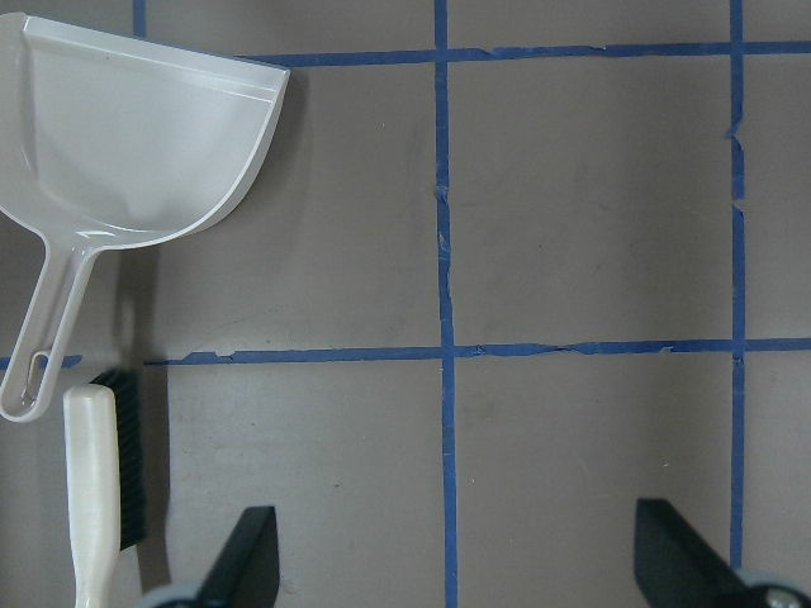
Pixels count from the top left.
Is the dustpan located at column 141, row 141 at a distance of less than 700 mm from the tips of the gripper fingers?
Yep.

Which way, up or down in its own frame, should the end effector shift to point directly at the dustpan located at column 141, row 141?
Up.

